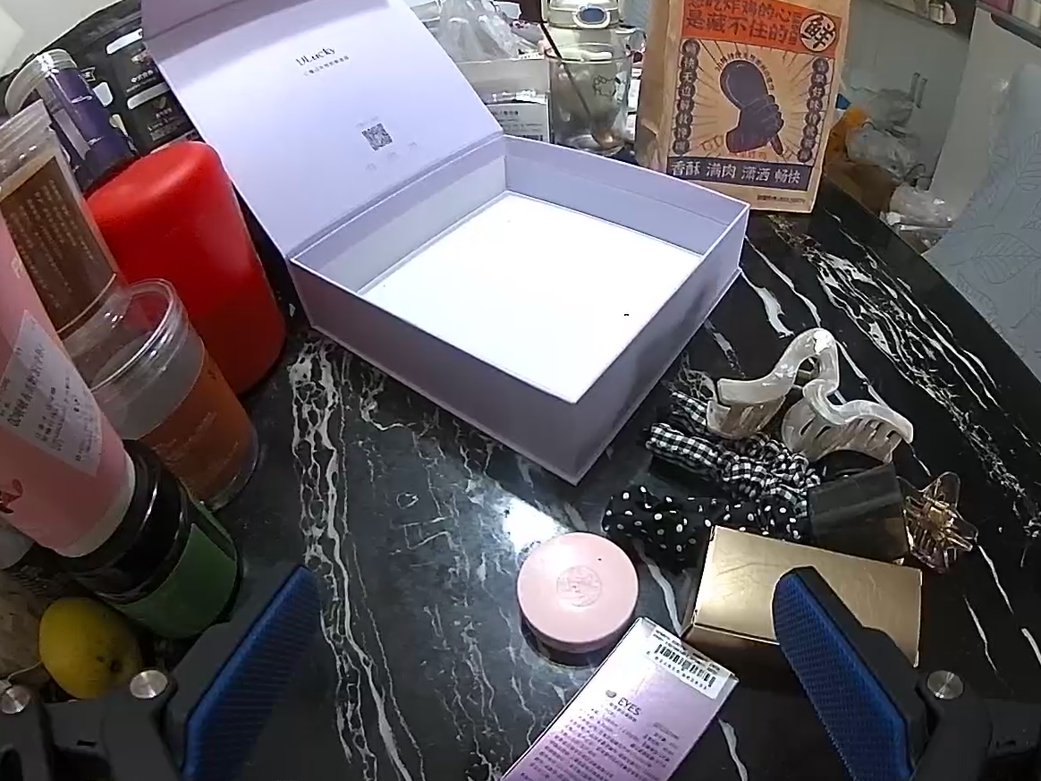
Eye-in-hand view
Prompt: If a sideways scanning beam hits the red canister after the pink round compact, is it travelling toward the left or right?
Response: Left

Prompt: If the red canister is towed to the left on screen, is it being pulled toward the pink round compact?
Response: No

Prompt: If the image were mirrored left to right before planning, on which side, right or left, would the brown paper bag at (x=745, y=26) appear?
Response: Left

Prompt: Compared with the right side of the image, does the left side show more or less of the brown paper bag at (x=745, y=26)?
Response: Less

